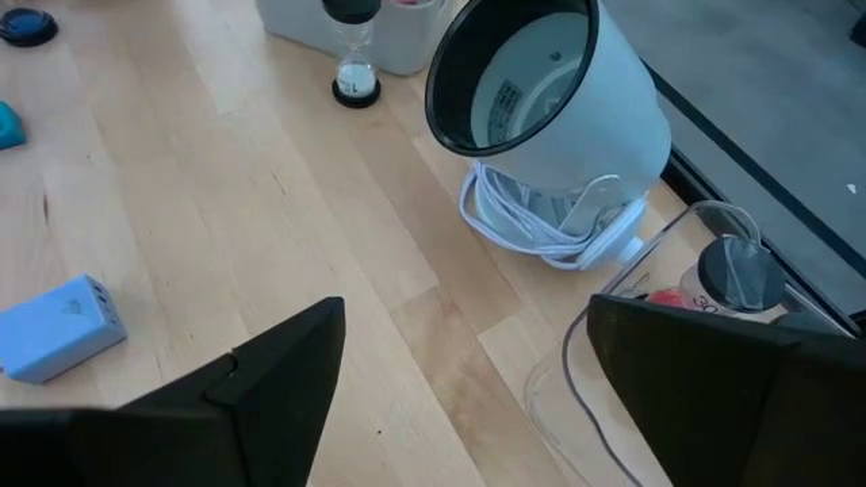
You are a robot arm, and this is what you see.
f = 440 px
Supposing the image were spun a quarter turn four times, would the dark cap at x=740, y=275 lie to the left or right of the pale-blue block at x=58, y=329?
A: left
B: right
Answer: B
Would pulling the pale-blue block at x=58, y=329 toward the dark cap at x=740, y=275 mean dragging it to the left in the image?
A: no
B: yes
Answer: A
